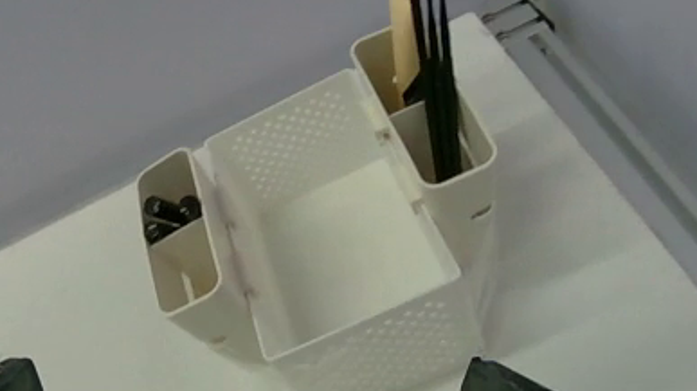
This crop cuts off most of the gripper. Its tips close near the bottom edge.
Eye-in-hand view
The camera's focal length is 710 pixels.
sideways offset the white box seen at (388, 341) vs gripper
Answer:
right: 8.0 cm
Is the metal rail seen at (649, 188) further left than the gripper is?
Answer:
no
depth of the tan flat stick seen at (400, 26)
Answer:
42.1 cm
